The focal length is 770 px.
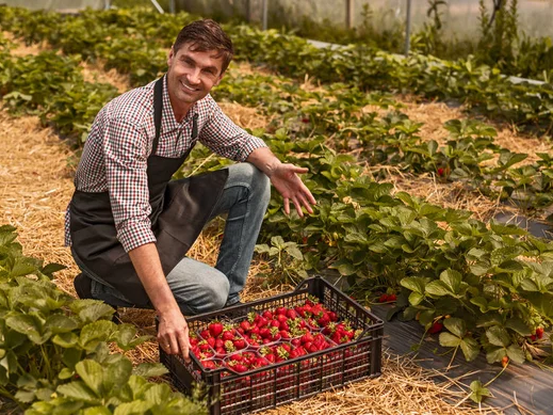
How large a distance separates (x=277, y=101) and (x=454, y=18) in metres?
3.44

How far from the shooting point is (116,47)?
8856 mm

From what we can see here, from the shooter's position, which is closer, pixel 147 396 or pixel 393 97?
pixel 147 396

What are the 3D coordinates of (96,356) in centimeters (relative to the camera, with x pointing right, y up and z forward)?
(-60, -50, 257)

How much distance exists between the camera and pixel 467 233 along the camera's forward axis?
3363mm

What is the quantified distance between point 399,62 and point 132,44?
10.3 feet

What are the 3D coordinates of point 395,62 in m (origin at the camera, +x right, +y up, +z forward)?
(1.20, 1.46, 7.73)

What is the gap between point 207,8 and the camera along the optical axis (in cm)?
1242

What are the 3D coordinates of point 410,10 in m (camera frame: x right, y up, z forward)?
(1.57, 2.30, 8.98)

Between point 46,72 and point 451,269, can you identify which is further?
point 46,72

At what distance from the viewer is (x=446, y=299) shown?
10.6ft

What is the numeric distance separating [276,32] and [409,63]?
2.31 m

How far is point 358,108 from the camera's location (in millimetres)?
6212

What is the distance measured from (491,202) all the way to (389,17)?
5421mm

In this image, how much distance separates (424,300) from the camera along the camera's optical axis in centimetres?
334

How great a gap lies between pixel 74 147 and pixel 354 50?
3.45 meters

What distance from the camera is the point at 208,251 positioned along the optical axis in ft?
14.2

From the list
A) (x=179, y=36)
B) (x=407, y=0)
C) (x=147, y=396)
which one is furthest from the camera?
(x=407, y=0)

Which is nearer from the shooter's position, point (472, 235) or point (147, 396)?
point (147, 396)

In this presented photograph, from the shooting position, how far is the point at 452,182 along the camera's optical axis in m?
5.13

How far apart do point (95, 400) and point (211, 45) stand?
1.44m

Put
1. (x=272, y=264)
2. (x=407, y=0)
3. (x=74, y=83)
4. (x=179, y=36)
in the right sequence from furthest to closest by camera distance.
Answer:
(x=407, y=0), (x=74, y=83), (x=272, y=264), (x=179, y=36)

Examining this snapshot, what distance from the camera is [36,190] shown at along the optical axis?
17.7 ft
